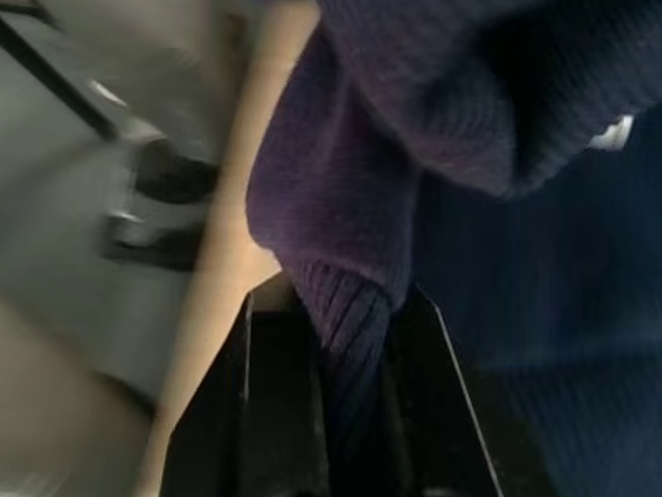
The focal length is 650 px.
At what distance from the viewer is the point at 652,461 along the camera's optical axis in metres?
0.095

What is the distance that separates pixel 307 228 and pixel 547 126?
2.8cm

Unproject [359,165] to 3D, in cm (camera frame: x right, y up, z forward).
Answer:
(0.3, 1.0, 7.6)

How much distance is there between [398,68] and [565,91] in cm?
1.7

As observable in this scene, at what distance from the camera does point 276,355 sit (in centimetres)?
6.9

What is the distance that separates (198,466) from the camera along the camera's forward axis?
0.062 m

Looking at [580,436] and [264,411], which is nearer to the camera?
[264,411]

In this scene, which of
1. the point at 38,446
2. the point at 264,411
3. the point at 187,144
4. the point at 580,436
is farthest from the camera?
the point at 187,144

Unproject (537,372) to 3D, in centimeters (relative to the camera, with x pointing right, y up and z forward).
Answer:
(2.9, -1.8, 9.6)

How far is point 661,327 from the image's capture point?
0.099m

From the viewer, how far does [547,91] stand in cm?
6.8

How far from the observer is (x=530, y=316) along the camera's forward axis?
0.097 meters

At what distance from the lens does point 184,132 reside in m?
0.533

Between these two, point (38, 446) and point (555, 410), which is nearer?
point (555, 410)

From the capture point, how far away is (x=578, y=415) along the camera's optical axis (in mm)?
95

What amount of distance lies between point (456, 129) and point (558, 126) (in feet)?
0.034

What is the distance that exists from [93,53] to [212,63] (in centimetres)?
8.8

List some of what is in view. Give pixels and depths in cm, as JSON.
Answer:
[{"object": "jacket", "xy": [350, 284], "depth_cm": 7.3}]
